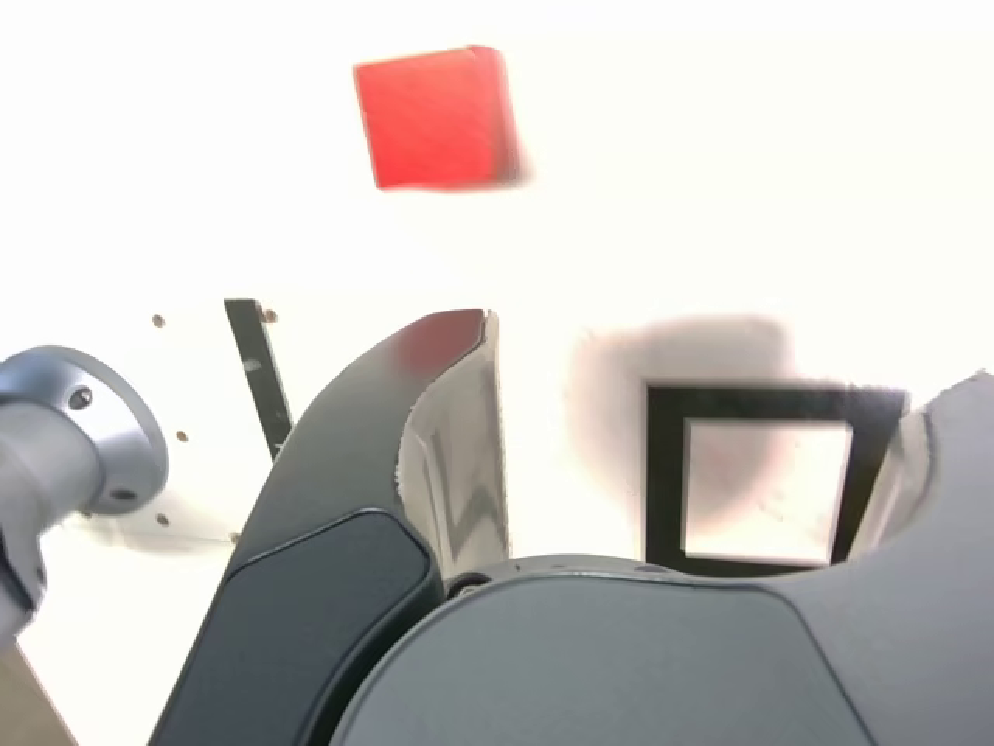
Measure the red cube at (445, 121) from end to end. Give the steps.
Physical size: about 5.0 cm
Opposite edges: (367, 134), (508, 111)
Size in the image = sqrt((508 - 367)^2 + (134 - 111)^2) = 143 px
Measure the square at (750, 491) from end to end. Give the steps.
Physical size: about 6.2 cm
Opposite edges: (686, 490), (840, 494)
Size in the image = sqrt((840 - 686)^2 + (494 - 490)^2) = 154 px
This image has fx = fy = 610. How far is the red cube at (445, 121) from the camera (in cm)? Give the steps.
Depth = focal length * physical size / size in the image = 610 * 5.0 / 143 = 21.3 cm
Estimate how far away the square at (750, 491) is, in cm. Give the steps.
Depth = focal length * physical size / size in the image = 610 * 6.2 / 154 = 24.6 cm
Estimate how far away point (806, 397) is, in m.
0.24
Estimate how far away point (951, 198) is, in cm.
19.7
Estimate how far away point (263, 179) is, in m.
0.25
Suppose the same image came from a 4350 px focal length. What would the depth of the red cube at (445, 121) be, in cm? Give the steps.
Depth = focal length * physical size / size in the image = 4350 * 5.0 / 143 = 152.1 cm
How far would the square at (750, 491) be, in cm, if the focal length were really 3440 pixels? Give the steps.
Depth = focal length * physical size / size in the image = 3440 * 6.2 / 154 = 138.5 cm
